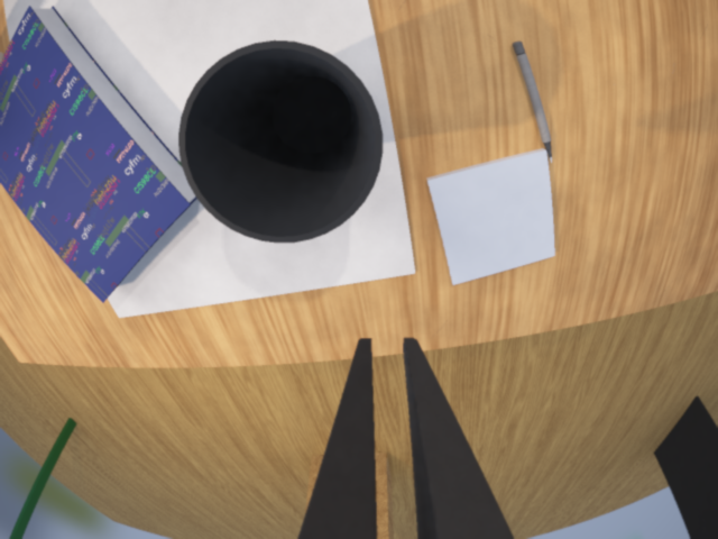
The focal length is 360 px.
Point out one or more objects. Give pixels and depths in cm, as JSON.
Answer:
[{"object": "pen", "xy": [533, 96], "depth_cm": 19.2}, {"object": "cup", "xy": [281, 142], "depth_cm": 21.1}, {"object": "book", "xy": [82, 156], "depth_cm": 19.0}, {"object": "tile", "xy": [495, 215], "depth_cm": 23.9}]

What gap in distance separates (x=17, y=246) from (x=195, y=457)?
2.053m

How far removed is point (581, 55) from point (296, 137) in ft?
0.670

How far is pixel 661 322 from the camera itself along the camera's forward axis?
1.206m

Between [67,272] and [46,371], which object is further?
[46,371]

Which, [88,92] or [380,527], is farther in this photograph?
[380,527]

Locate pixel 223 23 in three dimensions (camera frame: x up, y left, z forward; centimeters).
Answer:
(15.4, 8.5, 17.4)

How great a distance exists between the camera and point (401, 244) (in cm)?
25.7

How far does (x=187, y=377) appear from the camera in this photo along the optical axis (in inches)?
54.76

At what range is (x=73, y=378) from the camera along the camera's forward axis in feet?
4.917

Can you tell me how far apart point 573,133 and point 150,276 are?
14.10 inches

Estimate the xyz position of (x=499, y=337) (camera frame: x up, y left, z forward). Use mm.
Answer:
(-63, -131, 308)

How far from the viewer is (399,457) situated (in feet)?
5.559

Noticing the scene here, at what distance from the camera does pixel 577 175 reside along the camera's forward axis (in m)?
0.225

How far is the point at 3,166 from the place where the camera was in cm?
18.7

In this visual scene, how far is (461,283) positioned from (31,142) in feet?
1.204

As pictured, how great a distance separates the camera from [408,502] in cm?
206.9

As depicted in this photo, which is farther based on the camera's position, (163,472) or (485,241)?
(163,472)
